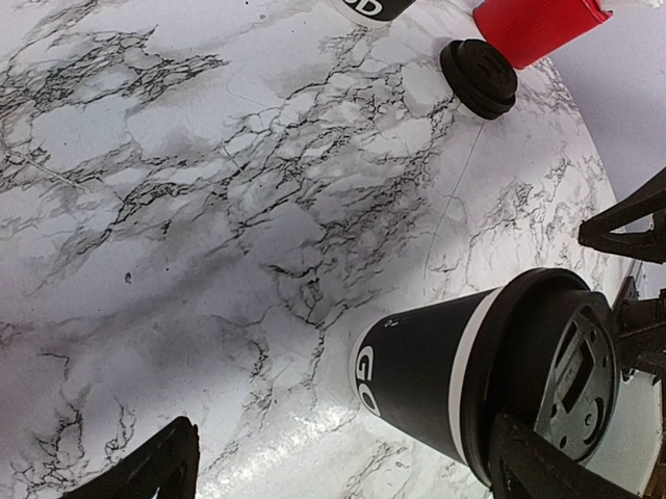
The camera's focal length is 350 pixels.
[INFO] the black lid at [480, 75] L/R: right
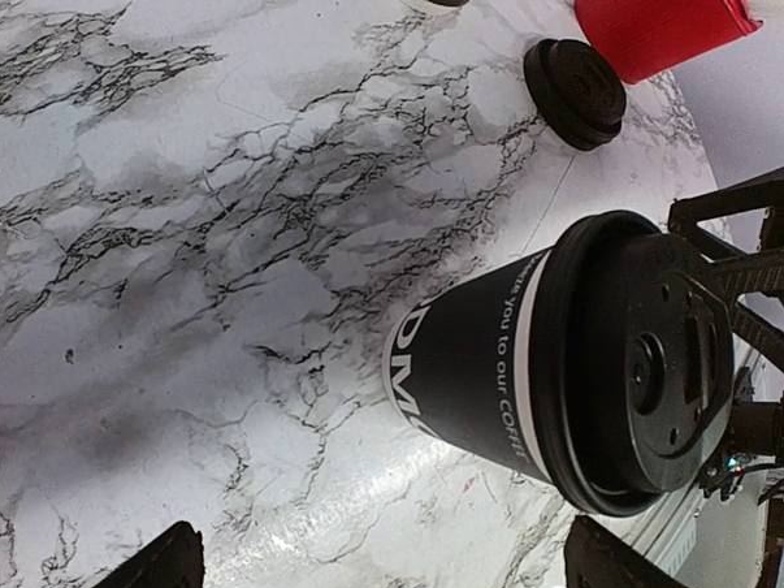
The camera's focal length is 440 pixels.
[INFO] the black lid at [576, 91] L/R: right
